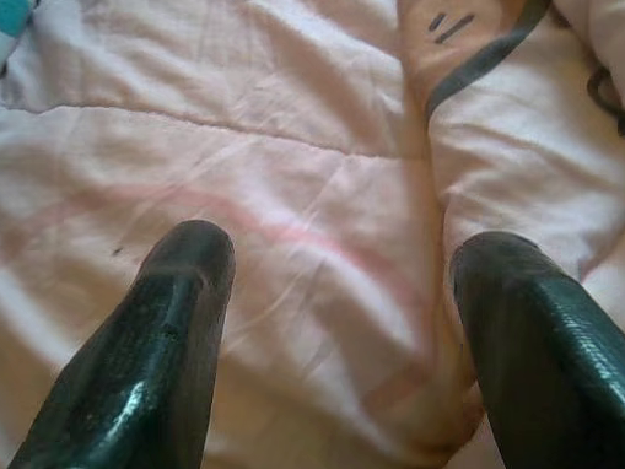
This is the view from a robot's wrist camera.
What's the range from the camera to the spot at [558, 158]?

Around 17 cm.

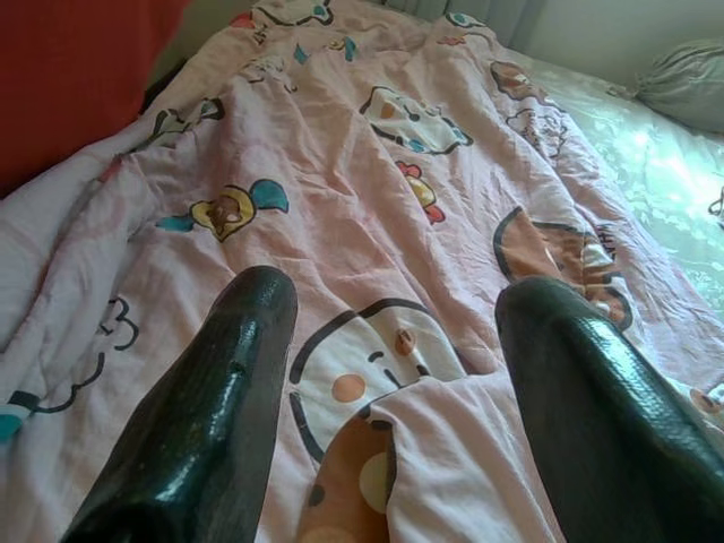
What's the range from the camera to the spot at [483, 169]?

Around 72 cm.

